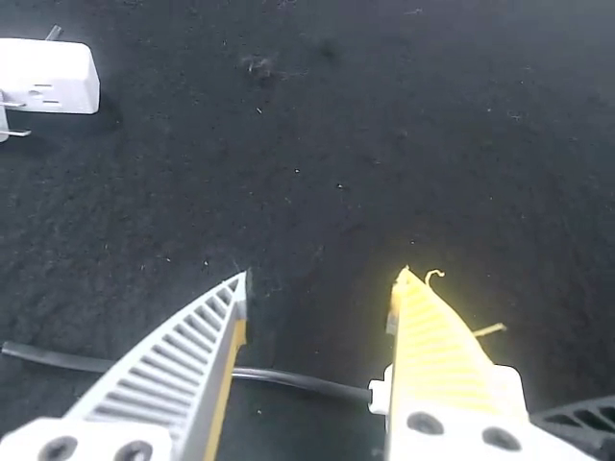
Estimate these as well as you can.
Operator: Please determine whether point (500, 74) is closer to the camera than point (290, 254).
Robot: No.
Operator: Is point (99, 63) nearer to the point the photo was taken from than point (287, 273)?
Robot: No.
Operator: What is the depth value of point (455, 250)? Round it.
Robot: 21 centimetres.
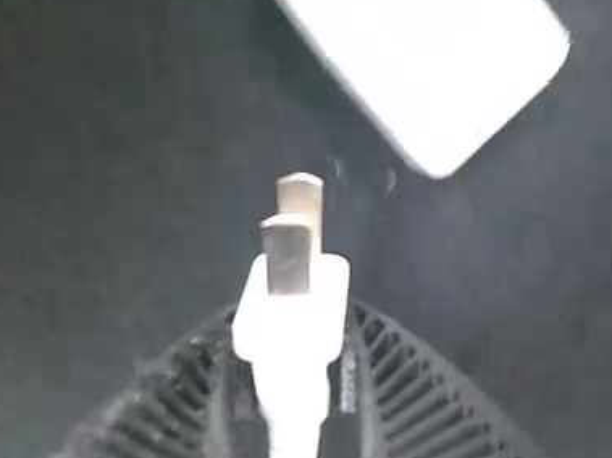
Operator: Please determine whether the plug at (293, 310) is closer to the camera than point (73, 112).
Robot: Yes.
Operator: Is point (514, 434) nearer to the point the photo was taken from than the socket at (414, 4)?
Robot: Yes.
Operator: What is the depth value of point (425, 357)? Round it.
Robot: 11 centimetres.
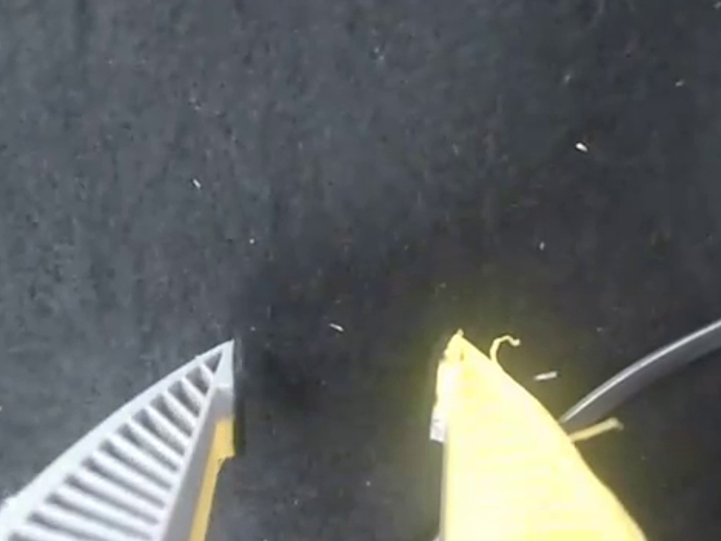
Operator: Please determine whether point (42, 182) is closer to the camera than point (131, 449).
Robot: No.
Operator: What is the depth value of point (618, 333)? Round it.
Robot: 13 centimetres.
